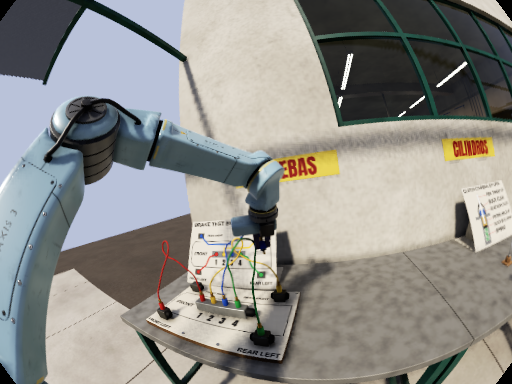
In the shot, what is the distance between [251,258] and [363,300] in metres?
0.458

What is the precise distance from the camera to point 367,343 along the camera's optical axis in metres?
0.280

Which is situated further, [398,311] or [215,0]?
[215,0]

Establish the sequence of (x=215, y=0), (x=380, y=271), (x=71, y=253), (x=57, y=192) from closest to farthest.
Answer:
(x=57, y=192) < (x=380, y=271) < (x=215, y=0) < (x=71, y=253)

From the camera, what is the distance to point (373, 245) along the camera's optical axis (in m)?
0.723

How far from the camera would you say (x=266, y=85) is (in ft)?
2.692

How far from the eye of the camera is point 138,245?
14.790 ft

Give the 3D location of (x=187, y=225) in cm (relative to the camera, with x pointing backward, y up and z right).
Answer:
(-705.2, -135.2, -276.5)

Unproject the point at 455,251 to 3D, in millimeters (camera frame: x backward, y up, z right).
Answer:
(-445, -265, 888)

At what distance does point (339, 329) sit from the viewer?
36.2 centimetres

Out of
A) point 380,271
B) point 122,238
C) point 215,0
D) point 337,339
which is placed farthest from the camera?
point 122,238

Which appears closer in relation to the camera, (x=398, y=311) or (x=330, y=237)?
(x=398, y=311)

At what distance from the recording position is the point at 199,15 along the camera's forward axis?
911 millimetres

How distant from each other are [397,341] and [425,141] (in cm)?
82.9

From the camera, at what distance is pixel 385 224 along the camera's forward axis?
698 mm

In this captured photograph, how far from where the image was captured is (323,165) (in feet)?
2.531

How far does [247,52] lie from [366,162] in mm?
850

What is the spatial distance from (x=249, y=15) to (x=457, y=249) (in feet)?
5.631

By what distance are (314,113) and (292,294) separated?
75.1 centimetres

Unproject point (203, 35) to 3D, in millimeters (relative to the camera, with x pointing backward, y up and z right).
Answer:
(-912, 1069, -359)

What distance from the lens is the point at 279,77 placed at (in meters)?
0.795

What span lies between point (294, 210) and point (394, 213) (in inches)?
19.02

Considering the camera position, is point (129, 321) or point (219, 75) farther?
point (219, 75)
